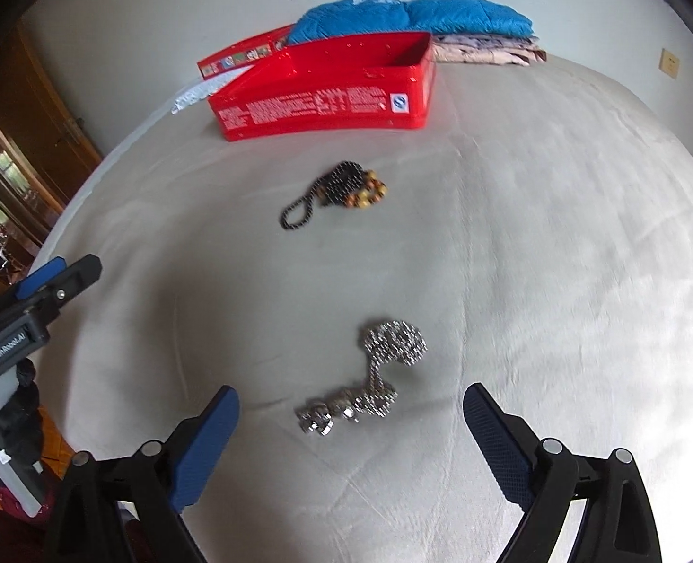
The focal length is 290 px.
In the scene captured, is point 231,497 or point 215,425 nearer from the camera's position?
point 215,425

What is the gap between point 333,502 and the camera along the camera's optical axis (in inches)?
4.24

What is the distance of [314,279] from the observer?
17.5 centimetres

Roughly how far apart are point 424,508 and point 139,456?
0.386 feet

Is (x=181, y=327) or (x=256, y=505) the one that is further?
(x=181, y=327)

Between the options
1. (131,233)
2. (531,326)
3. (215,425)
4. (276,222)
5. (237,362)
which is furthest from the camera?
(131,233)

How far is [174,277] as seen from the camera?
0.677 feet

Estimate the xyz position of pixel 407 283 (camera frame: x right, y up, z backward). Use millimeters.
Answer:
(35, -1, -162)

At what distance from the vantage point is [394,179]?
212 mm

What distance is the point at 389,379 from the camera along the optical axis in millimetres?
136

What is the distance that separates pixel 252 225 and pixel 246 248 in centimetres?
2.3

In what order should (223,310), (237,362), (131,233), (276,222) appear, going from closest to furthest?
(237,362)
(223,310)
(276,222)
(131,233)

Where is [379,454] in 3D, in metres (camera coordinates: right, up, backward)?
(0.015, -0.080, -0.117)

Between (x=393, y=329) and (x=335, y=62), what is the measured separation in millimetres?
467

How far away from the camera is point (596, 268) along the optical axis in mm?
140

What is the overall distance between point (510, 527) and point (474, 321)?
111 millimetres

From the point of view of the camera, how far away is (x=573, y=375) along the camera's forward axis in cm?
11.4

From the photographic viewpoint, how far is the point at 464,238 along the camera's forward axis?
0.170 m

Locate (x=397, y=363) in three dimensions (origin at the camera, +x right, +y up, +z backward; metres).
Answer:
(0.025, -0.040, -0.139)

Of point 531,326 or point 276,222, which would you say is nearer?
point 531,326

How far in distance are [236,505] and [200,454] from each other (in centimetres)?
7.9

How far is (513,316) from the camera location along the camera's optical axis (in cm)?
13.9

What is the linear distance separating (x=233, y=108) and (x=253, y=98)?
1.33 inches
